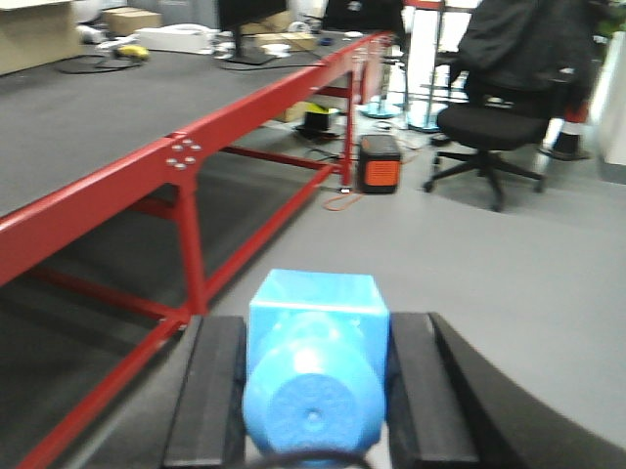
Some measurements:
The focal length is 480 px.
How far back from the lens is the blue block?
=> About 0.08 metres
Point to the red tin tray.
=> No red tin tray in view, so I can't say.
